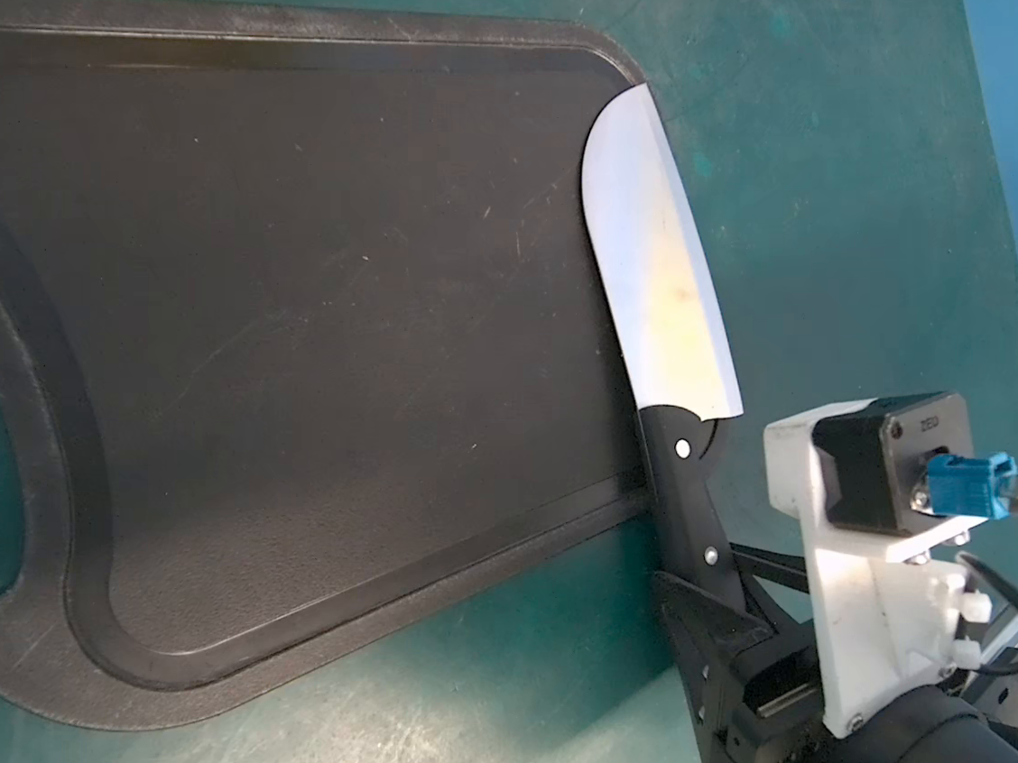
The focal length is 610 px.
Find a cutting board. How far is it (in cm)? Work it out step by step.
Pixel: (248, 292)
Edges: (198, 3), (200, 720)
Size in the image = √((200 − 198)² + (720 − 3)²) = 717 px
True size ≈ 21.4 cm
Distance from the camera = focal length × true size / size in the image = 610 × 21.4 / 717 = 18.2 cm
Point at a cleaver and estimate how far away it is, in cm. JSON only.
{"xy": [661, 250], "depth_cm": 28.0}
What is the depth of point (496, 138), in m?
0.248
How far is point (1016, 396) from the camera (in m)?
0.465
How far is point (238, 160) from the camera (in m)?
0.200
